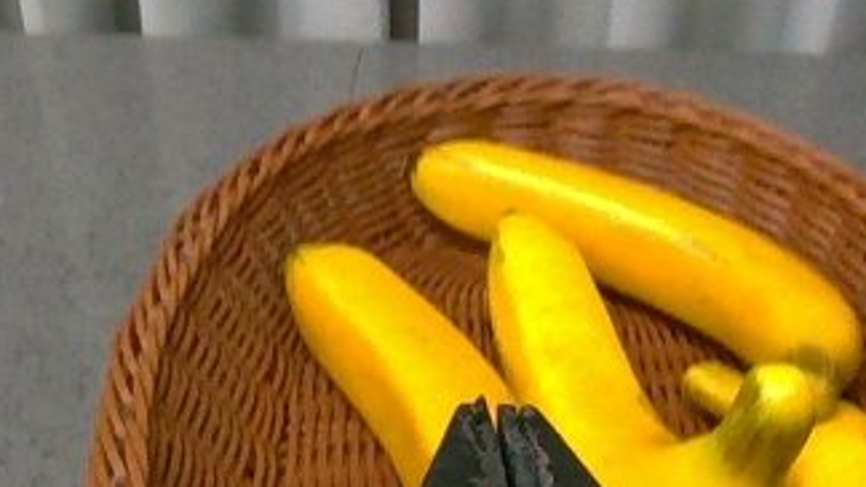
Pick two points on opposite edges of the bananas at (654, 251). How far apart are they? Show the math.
Real span ≈ 17.5 cm
Endpoints: (428, 148), (860, 346)
Apparent span = sqrt((860 - 428)^2 + (346 - 148)^2) = 475 px
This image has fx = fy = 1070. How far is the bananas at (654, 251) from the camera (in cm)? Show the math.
Distance from the camera = focal length * real span / apparent span = 1070 * 17.5 / 475 = 39.4 cm
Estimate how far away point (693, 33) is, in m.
0.656
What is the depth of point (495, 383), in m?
0.319
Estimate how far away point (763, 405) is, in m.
0.225
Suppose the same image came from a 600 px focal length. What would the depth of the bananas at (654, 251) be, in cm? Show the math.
Distance from the camera = focal length * real span / apparent span = 600 * 17.5 / 475 = 22.1 cm
